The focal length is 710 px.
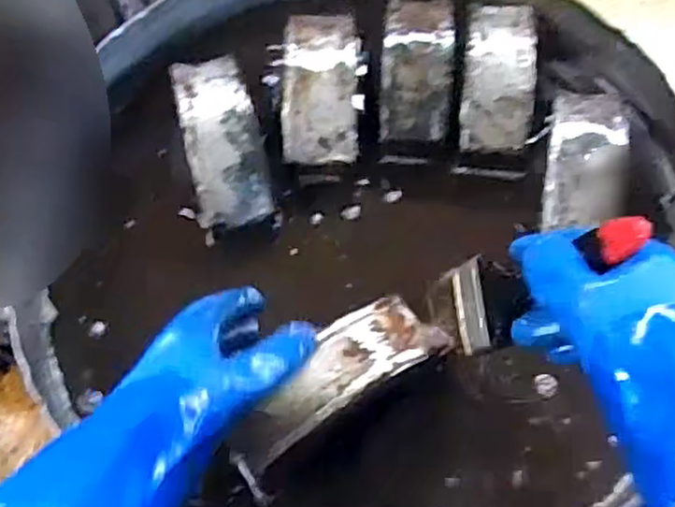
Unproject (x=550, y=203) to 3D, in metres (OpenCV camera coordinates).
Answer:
(0.174, -0.040, 0.575)

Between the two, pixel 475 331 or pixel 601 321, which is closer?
pixel 601 321

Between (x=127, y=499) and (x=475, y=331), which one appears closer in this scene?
(x=127, y=499)

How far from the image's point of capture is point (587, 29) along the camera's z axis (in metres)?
0.67

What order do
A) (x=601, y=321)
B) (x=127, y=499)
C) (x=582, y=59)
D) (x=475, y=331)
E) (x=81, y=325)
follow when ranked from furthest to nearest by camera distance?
(x=582, y=59), (x=81, y=325), (x=475, y=331), (x=601, y=321), (x=127, y=499)

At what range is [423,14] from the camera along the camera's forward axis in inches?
26.32

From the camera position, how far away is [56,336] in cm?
59.1

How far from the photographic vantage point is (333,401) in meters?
0.49

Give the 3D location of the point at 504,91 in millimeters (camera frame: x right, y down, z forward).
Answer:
(145, -139, 621)

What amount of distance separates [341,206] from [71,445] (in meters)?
0.35

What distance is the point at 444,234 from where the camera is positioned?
627mm

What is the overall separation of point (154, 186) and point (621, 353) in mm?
444

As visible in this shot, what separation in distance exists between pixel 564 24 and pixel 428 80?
0.16 m

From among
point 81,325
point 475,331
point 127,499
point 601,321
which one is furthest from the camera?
point 81,325

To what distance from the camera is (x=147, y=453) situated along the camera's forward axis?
35.8 centimetres

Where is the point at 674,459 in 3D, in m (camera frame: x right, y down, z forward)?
(0.150, 0.092, 0.302)

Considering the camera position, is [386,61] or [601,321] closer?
[601,321]

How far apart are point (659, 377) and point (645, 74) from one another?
1.272 feet

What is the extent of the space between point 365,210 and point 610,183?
0.21m

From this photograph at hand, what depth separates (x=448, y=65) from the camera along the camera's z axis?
63.7cm

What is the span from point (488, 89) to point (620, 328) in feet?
1.04

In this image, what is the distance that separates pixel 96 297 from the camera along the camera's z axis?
612 millimetres

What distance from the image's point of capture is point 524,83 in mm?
618
